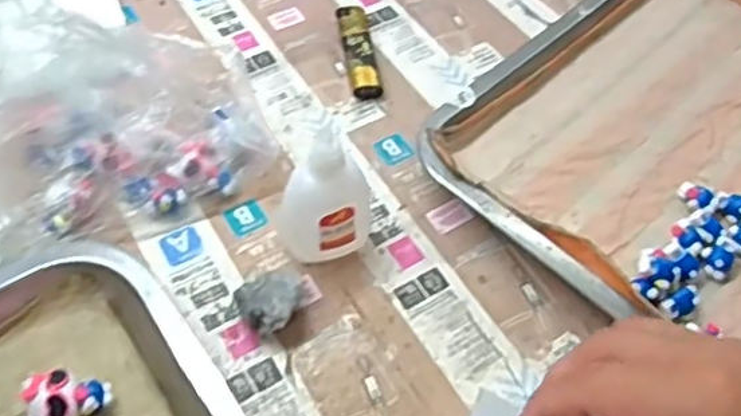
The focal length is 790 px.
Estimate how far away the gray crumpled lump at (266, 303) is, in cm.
37.7
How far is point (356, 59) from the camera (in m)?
0.507
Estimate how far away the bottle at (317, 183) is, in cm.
38.1
